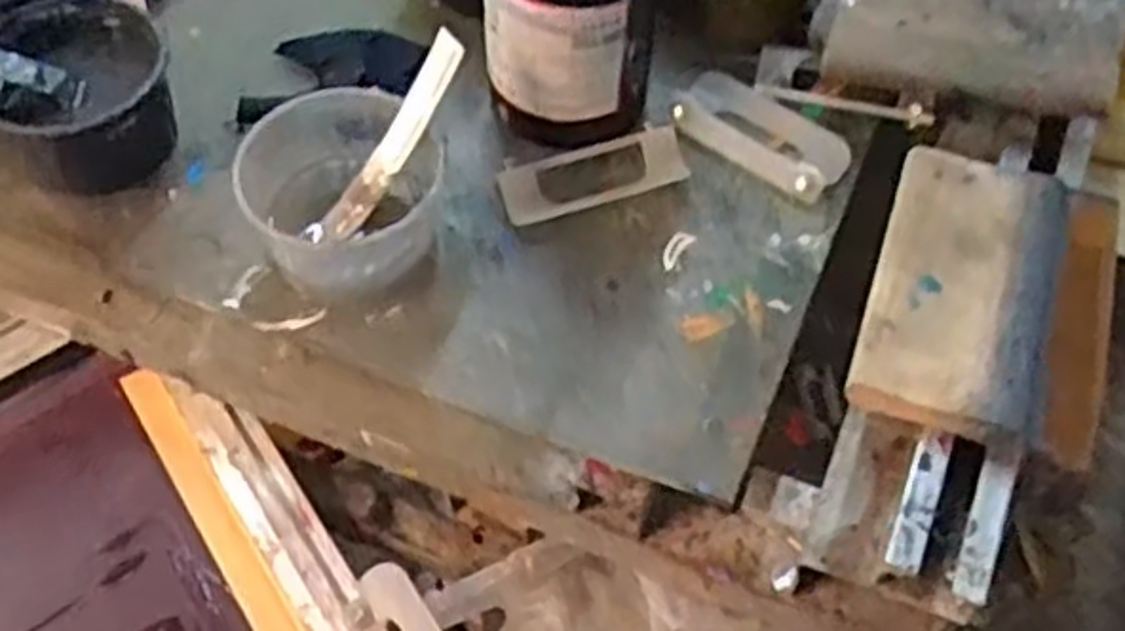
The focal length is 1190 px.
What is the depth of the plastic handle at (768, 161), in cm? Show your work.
Opposite edges: (678, 91), (840, 179)
Physical span: about 11.9 cm
Span in the image = sqrt((840 - 678)^2 + (179 - 91)^2) = 184 px
Depth = focal length * physical span / span in the image = 1190 * 11.9 / 184 = 77.0 cm
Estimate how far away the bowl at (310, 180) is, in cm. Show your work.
Opposite edges: (338, 87), (338, 302)
Physical span: about 12.7 cm
Span in the image = 302 - 87 = 215 px
Depth = focal length * physical span / span in the image = 1190 * 12.7 / 215 = 70.3 cm
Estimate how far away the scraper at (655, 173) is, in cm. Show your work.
Opposite edges: (503, 201), (681, 151)
Physical span: about 11.6 cm
Span in the image = sqrt((681 - 503)^2 + (201 - 151)^2) = 185 px
Depth = focal length * physical span / span in the image = 1190 * 11.6 / 185 = 74.6 cm
